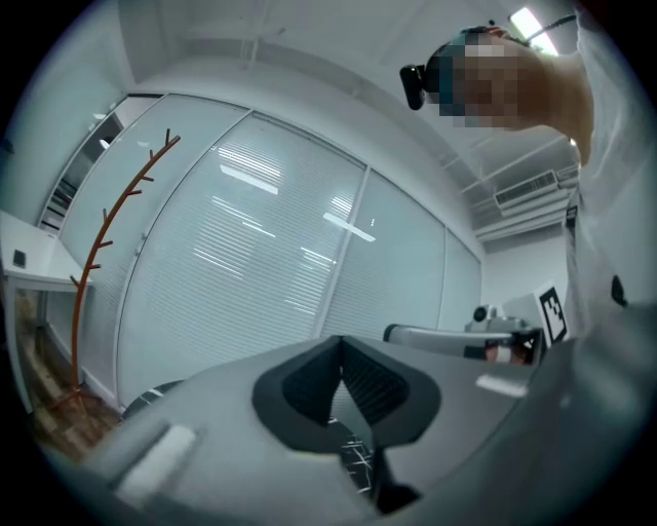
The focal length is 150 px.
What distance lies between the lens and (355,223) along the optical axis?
44.05 inches

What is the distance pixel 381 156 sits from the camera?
4.510 ft

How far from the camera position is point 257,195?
87.3 cm

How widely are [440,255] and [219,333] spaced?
6.569 ft

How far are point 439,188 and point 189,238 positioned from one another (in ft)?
8.59

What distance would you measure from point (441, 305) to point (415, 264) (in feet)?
1.91

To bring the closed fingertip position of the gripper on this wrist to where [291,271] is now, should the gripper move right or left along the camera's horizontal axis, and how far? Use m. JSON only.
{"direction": "left", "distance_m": 0.245}

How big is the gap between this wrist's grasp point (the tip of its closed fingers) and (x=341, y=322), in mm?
907

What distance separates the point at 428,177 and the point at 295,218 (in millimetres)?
1834

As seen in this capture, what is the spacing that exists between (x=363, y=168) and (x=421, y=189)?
2.584 feet

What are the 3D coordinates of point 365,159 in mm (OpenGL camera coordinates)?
(317, 949, -1271)

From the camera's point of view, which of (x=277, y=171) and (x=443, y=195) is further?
(x=443, y=195)

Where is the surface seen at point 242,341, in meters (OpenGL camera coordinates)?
(-0.475, -0.426, -0.707)

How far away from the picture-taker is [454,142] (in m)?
1.42

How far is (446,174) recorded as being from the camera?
75.05 inches

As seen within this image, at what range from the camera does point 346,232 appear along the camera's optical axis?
3.524ft

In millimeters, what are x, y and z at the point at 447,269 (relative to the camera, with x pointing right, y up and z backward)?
(1276, -87, -1488)

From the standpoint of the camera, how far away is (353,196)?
3.802 ft

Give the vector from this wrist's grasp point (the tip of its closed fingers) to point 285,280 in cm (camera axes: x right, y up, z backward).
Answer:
(-27.1, -5.7, -75.4)

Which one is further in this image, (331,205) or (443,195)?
(443,195)

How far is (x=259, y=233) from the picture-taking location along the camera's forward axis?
2.771 ft

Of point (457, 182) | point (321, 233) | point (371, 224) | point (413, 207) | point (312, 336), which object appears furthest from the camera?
point (457, 182)

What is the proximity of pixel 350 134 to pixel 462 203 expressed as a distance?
6.708 ft

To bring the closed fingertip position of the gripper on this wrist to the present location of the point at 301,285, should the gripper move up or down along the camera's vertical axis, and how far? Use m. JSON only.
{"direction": "down", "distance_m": 0.084}

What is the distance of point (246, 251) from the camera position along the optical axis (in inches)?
31.56

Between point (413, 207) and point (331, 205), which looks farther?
point (413, 207)

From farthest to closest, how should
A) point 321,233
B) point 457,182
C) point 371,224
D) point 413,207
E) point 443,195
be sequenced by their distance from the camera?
point 457,182 > point 443,195 > point 413,207 > point 371,224 > point 321,233
